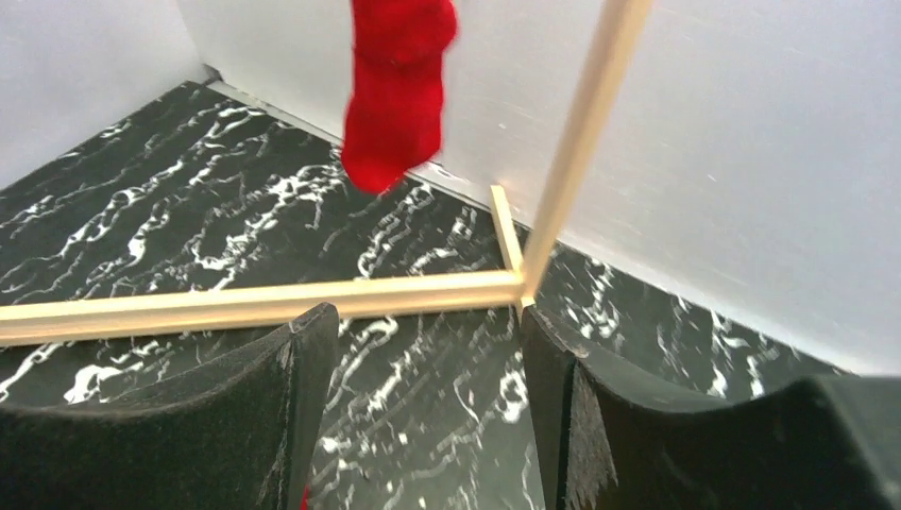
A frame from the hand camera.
Q: Distance the end effector must still advance to draw level with the upright post located at <585, 128> (cm)?
A: 15.2 cm
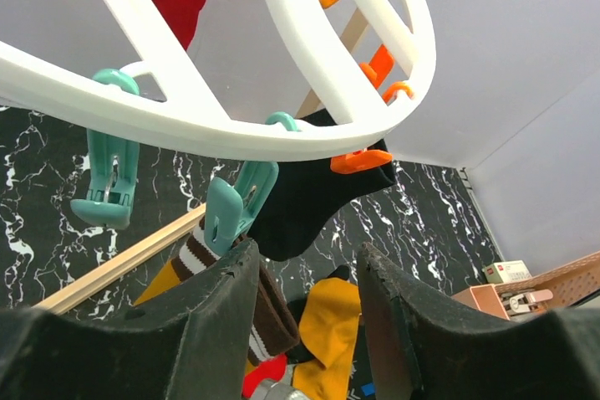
Q: Distance the end effector must still advance to draw level with the orange clip located at <360, 160> (cm)?
A: 7.2 cm
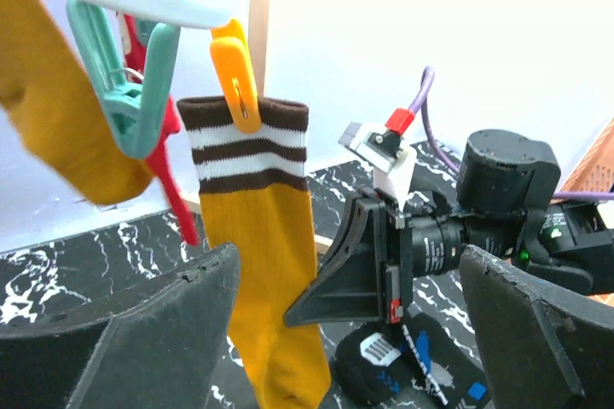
Q: Distance the end effector must still advance to draw level with the clipped mustard sock located at <260, 281> (cm)?
A: 5.2 cm
